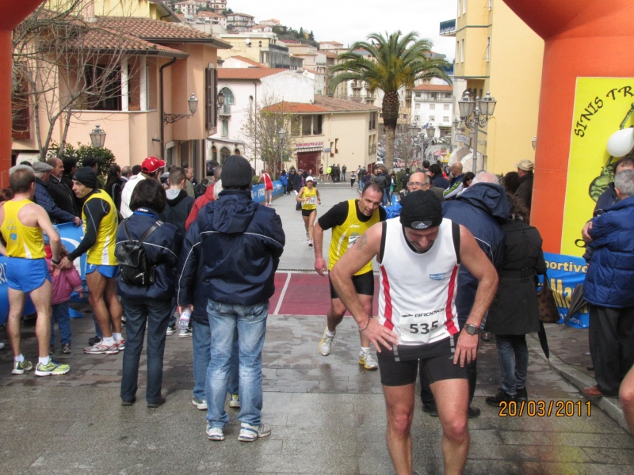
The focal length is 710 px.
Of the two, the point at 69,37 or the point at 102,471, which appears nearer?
the point at 102,471

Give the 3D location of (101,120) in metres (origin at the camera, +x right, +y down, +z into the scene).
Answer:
(-7.39, -4.00, 24.45)

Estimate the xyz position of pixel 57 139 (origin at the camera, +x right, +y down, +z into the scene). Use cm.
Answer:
(-886, -334, 2439)

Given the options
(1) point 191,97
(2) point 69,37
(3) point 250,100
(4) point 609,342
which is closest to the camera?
(4) point 609,342

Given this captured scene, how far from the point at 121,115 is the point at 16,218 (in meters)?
19.3

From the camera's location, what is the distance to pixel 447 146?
65.5m

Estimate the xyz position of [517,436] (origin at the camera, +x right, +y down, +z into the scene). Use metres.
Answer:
(1.39, 1.38, 4.95)

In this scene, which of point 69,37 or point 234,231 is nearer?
point 234,231

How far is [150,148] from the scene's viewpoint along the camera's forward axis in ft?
85.7

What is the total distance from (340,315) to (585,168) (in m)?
3.43

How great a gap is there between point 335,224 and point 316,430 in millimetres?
1943

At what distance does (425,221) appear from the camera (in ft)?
11.8

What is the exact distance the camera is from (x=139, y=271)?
516 cm

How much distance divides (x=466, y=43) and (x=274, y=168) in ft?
89.1

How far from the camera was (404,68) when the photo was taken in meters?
38.7

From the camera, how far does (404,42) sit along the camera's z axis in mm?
38875

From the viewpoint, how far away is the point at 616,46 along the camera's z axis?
7.58 meters

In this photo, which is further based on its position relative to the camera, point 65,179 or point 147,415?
point 65,179

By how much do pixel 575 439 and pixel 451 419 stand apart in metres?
1.63

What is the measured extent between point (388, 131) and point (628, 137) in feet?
105

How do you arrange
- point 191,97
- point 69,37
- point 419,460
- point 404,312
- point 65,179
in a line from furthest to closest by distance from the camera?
point 191,97
point 69,37
point 65,179
point 419,460
point 404,312

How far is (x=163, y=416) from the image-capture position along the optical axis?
5.24 meters

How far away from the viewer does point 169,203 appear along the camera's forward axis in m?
7.86
